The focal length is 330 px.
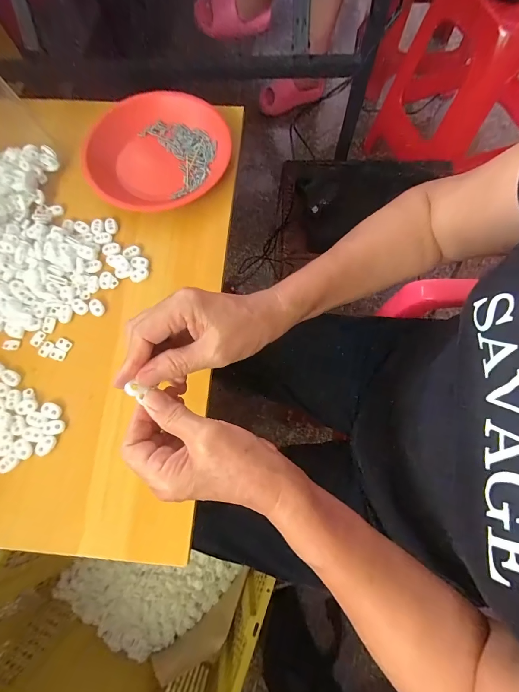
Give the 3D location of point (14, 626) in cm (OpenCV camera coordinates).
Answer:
(-47.9, 55.0, 64.0)

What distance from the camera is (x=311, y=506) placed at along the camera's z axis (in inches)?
9.30

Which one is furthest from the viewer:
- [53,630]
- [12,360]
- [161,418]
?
[53,630]

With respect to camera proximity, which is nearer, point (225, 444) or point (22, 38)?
point (225, 444)

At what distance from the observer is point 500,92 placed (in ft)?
2.473

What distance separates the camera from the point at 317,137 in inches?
43.48

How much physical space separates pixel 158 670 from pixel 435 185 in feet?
2.893

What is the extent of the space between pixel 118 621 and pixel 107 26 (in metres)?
1.191

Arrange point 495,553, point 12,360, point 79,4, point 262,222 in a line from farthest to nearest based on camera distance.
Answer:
point 262,222 → point 79,4 → point 12,360 → point 495,553

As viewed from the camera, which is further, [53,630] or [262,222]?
[262,222]

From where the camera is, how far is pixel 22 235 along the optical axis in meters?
0.409

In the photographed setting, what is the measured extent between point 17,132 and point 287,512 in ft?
1.881

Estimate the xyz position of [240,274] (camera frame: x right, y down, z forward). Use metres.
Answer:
(-0.058, -0.218, 0.989)

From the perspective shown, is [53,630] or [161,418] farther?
[53,630]

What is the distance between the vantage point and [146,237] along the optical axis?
42.1 cm

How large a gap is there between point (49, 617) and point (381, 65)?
167.4 centimetres

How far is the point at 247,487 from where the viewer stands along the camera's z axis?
23.0cm

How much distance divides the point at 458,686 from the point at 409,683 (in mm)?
32

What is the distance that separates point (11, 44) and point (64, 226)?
50.2 cm

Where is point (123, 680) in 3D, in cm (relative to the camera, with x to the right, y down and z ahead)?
(-25.5, 62.5, 61.1)

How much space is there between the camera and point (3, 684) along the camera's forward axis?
537mm

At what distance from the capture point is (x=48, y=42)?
24.44 inches

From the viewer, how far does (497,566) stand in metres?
0.180
